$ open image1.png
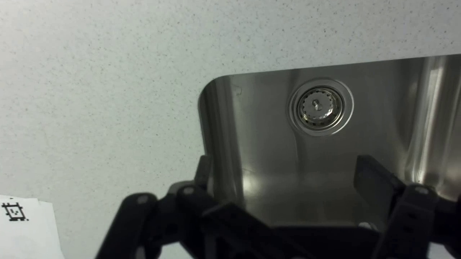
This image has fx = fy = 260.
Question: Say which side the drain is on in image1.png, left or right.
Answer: Right.

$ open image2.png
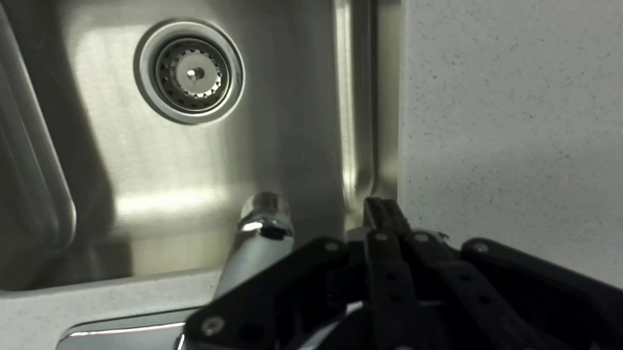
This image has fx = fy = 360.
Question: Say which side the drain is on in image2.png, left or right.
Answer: Left.

